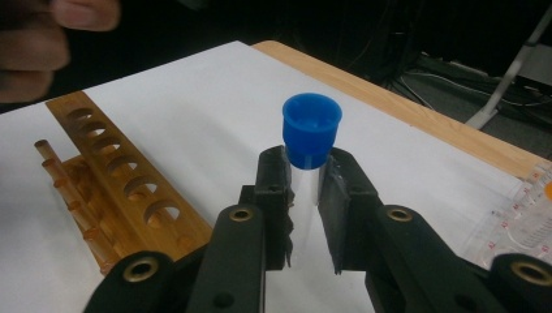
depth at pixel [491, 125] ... 146.3 centimetres.
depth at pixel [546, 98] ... 159.5 centimetres.
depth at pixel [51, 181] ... 31.1 centimetres.
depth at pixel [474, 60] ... 186.7 centimetres.
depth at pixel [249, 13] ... 135.8 centimetres.
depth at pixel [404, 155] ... 35.4 centimetres.
